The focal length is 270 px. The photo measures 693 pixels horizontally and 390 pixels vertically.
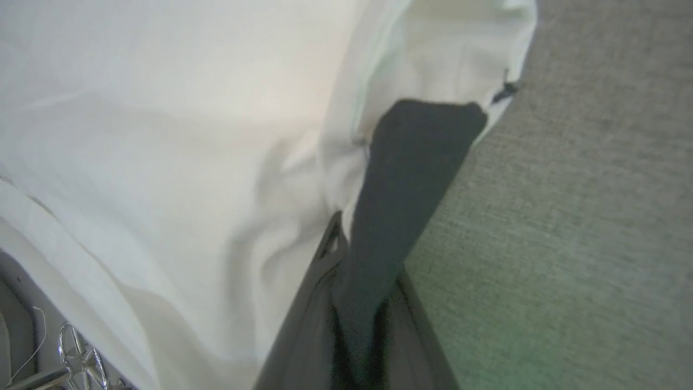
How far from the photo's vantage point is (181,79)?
0.18 meters

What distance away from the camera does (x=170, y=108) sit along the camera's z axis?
183mm
